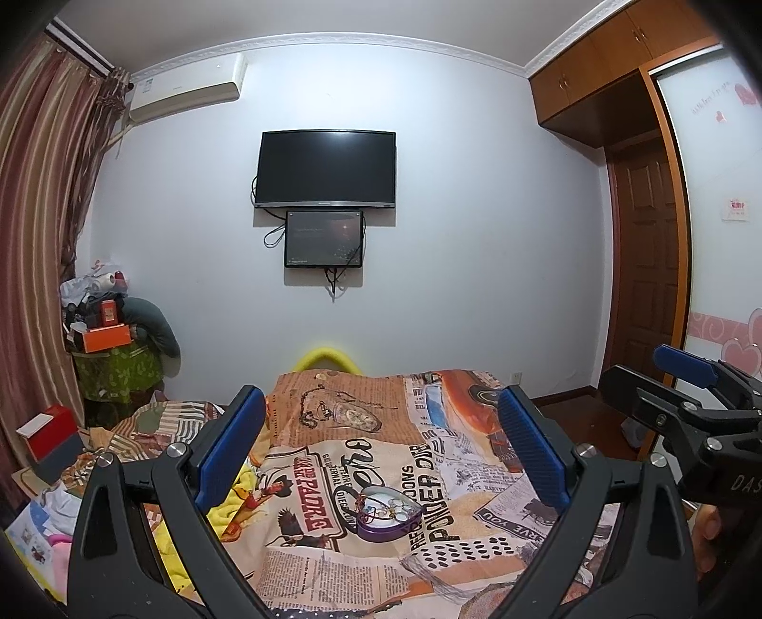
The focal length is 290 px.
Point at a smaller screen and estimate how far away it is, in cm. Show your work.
Location: (325, 239)
Opposite edges: (284, 240), (364, 240)
Apparent size = 364 - 284 = 80 px
True size: about 40.5 cm
Depth = focal length * true size / apparent size = 290 * 40.5 / 80 = 146.8 cm
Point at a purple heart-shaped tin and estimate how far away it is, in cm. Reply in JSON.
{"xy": [389, 513], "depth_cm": 35.9}
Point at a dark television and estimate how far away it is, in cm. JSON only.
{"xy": [327, 169], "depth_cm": 138.0}
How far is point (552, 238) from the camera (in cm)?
170.4
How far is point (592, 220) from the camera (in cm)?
174.8
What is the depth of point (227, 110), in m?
1.291
